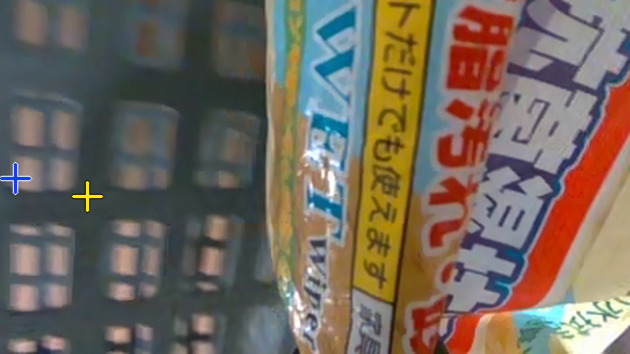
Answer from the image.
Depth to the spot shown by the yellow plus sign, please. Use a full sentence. The camera is separated from the spot shown by the yellow plus sign by 5.9 inches.
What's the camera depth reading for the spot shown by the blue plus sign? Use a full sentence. Looking through the camera, the spot shown by the blue plus sign is about 5.5 inches away.
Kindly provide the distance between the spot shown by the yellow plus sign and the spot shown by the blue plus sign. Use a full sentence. The segment joining the spot shown by the yellow plus sign and the spot shown by the blue plus sign has a length of 0.7 inches.
